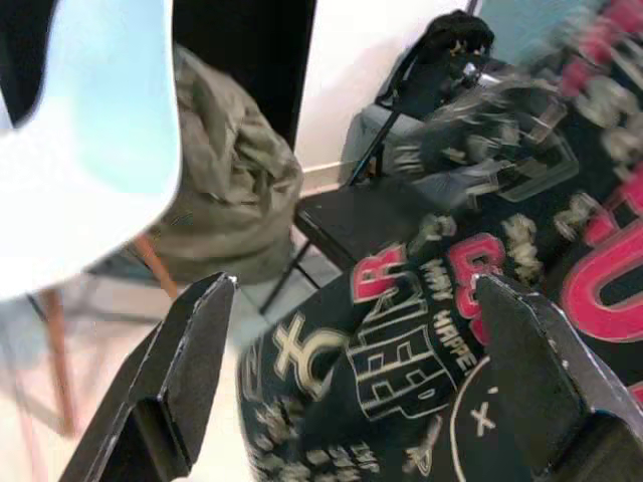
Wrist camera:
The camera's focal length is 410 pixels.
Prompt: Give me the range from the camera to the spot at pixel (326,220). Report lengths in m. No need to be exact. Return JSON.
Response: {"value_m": 0.82}

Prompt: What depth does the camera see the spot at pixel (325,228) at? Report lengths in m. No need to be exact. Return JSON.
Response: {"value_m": 0.80}

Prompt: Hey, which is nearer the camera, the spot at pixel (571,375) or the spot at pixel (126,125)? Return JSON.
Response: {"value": "spot at pixel (571,375)"}

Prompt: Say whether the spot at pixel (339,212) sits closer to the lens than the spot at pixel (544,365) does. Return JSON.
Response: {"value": false}

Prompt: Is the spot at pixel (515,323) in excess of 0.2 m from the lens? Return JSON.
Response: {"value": false}

